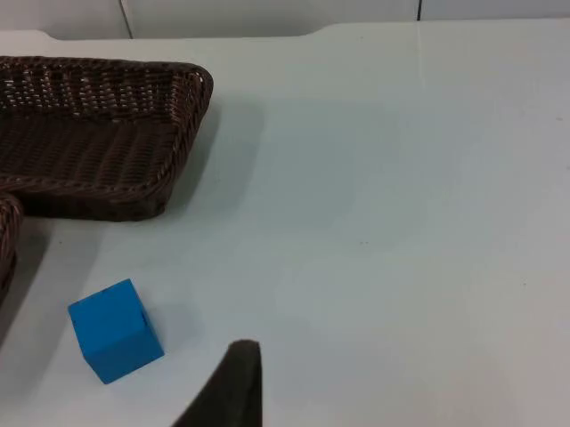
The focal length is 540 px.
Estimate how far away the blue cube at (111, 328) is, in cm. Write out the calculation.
True span ~ 6.6 cm
Endpoints: (96, 294), (132, 371)
Apparent span = sqrt((132 - 96)**2 + (371 - 294)**2) = 85 px
Distance = focal length * true span / apparent span = 540 * 6.6 / 85 = 41.9 cm
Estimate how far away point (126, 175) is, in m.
0.546
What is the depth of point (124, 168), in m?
0.553
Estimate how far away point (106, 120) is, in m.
0.606
